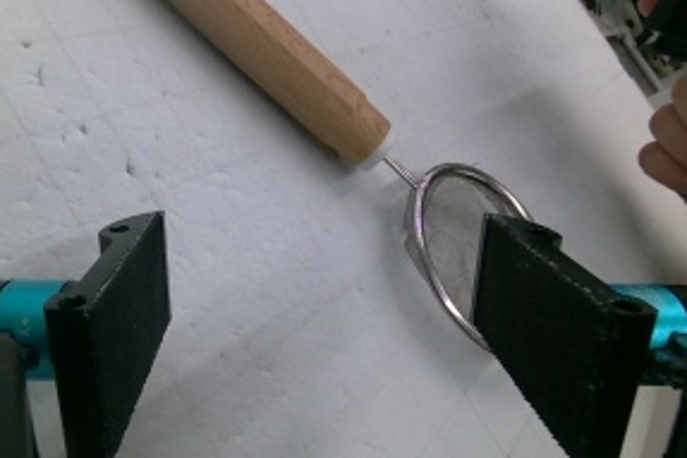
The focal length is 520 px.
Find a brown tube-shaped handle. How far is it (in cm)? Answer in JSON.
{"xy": [221, 5], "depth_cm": 15.1}
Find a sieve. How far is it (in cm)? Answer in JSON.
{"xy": [458, 195], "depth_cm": 20.7}
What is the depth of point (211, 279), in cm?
12.9
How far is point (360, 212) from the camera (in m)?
0.170
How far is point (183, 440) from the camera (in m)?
0.110
